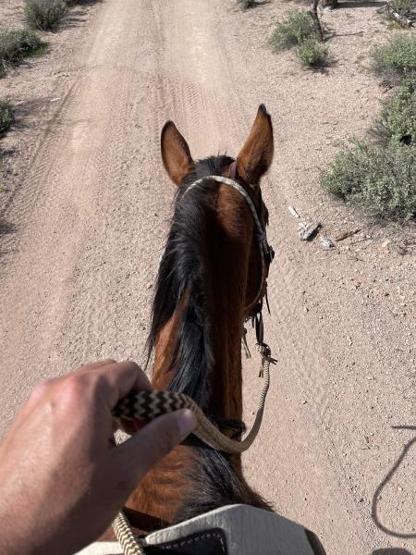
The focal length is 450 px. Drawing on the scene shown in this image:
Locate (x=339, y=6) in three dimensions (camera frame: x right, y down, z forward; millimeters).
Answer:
(3019, -6197, 10273)

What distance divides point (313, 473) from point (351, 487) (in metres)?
0.28

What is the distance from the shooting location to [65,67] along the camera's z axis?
9258 mm

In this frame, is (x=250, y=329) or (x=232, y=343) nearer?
(x=232, y=343)

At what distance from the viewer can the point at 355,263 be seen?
15.6ft

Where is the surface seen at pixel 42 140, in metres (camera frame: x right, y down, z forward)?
(-2.67, -2.21, 7.20)

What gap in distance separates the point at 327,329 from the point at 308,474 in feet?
4.43

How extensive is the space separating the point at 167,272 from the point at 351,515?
2.53 metres

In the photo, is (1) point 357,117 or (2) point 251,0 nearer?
(1) point 357,117

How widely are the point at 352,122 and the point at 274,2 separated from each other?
6.29 m

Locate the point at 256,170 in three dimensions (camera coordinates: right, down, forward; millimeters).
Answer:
(246, -541, 2271)

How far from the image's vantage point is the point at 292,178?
5883 millimetres

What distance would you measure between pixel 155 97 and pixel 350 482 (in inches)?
276

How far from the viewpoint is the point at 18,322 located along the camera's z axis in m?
4.73

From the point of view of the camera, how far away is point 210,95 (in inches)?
311

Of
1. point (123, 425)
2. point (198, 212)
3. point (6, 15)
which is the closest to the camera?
point (123, 425)

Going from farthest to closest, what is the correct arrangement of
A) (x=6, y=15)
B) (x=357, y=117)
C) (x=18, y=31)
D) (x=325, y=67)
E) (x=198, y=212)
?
(x=6, y=15), (x=18, y=31), (x=325, y=67), (x=357, y=117), (x=198, y=212)

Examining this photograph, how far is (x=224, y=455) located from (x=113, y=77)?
8739 millimetres

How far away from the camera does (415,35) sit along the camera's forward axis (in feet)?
24.7

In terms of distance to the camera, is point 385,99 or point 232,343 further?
point 385,99

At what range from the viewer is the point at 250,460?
355 cm

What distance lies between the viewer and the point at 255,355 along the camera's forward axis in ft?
13.9

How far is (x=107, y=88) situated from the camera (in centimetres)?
843
